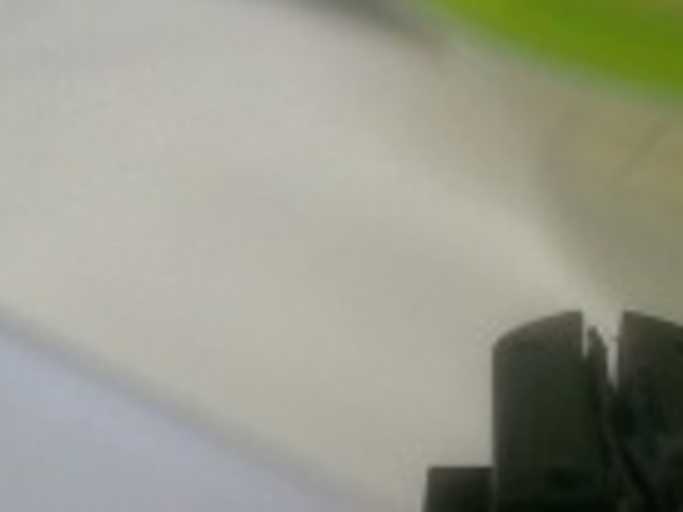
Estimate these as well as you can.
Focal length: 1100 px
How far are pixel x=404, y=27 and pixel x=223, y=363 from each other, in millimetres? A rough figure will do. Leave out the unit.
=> 71
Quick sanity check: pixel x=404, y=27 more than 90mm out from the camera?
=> yes
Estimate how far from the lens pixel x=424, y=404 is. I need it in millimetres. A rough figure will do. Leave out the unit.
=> 148
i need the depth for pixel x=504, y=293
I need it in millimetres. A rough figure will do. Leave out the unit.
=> 156
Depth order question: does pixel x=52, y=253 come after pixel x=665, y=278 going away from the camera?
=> yes
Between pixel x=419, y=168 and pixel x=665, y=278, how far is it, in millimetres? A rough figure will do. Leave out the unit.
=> 44
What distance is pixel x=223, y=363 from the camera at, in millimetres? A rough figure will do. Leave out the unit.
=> 161
